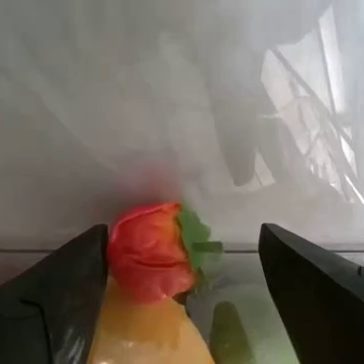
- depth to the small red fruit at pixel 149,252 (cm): 9.5
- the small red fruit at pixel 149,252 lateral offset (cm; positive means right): -1.2
